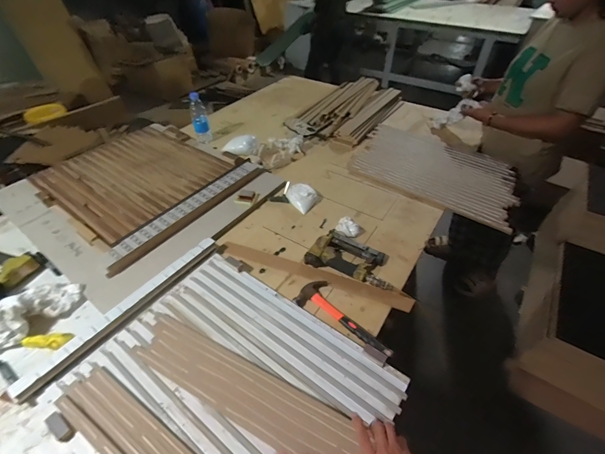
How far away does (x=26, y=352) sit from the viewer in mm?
697

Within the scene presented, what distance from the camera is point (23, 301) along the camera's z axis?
716mm

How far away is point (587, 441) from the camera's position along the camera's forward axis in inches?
46.08

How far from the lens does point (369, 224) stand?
3.253 feet

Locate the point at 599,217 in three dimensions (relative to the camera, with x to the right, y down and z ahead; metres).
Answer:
(1.370, -0.046, 1.417)

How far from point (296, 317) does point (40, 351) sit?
585 mm

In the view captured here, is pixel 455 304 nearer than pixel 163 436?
No

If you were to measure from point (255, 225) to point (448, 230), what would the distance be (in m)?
1.325

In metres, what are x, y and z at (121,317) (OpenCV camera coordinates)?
(-0.431, 0.217, 0.734)

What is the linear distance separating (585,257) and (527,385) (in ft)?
2.173

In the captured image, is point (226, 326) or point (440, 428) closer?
point (226, 326)

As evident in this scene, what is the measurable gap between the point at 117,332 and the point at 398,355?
1235mm

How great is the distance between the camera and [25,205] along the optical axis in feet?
3.363

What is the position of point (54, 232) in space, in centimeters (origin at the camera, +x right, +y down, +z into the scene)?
(-75.8, 1.7, 94.2)

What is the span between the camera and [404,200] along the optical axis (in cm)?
108.1

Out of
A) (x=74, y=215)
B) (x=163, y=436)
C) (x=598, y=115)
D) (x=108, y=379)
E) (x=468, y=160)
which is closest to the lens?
(x=163, y=436)

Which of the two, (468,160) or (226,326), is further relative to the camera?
(468,160)

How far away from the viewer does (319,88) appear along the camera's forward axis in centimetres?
188.1

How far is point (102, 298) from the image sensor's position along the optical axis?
2.583 feet

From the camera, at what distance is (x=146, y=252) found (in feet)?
2.844

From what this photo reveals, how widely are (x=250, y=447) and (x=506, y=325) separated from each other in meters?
1.475

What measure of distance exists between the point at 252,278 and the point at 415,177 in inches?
28.50

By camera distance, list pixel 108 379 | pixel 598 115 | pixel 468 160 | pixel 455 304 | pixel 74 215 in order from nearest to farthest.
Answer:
pixel 108 379 → pixel 74 215 → pixel 468 160 → pixel 455 304 → pixel 598 115
